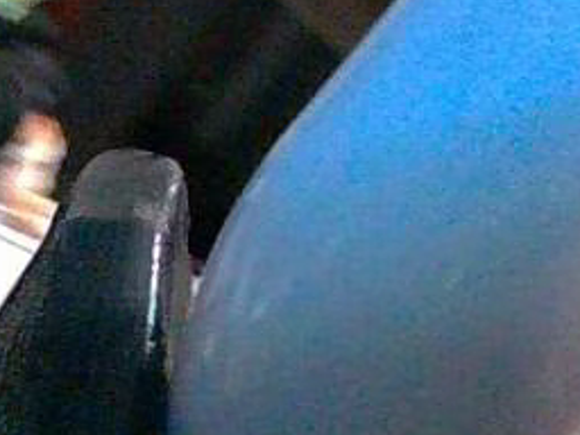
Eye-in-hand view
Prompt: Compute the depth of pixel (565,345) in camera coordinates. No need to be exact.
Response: Pixel (565,345) sits about 0.07 m away.

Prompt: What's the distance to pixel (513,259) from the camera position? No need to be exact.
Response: That's 0.06 m.

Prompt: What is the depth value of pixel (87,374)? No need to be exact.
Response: Approximately 0.06 m.

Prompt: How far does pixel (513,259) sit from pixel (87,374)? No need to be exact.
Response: Estimated: 0.03 m.

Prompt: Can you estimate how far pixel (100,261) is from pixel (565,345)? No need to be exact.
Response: My estimate is 0.03 m.

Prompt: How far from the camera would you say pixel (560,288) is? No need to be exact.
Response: I'd say 0.06 m.

